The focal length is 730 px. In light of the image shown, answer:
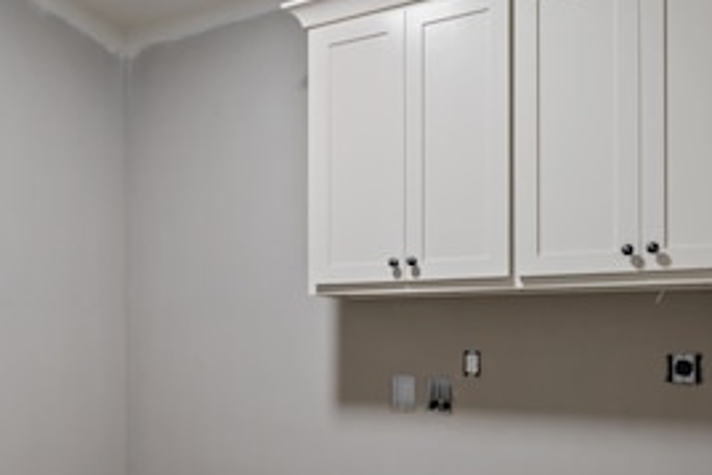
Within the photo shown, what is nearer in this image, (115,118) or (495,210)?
(495,210)

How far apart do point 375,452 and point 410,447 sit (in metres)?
0.16

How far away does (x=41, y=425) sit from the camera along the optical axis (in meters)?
3.10

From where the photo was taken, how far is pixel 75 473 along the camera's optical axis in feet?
10.6

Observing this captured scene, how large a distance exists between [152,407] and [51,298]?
2.38 feet

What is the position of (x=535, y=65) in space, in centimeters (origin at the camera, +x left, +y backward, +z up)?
(-58, -251, 54)

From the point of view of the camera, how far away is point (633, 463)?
2.50 metres

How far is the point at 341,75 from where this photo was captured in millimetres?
2880

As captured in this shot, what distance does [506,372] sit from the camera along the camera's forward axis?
2.76 m

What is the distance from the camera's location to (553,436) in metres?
2.64

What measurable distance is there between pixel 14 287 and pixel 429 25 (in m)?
2.00

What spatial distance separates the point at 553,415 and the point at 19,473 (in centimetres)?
224

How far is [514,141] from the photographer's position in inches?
99.4

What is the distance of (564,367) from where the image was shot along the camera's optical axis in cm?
266

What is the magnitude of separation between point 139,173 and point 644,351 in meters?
2.50

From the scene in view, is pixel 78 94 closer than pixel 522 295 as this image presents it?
No

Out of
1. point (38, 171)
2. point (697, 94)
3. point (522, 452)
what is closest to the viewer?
point (697, 94)

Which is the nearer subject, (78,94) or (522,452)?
(522,452)

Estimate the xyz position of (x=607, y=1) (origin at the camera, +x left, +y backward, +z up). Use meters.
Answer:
(-0.78, -2.43, 0.71)

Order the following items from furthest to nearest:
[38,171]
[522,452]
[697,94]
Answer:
[38,171]
[522,452]
[697,94]

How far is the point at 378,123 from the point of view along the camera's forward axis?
278cm

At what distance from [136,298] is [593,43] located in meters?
2.39

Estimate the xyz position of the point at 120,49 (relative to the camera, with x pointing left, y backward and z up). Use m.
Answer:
(1.20, -3.83, 0.92)
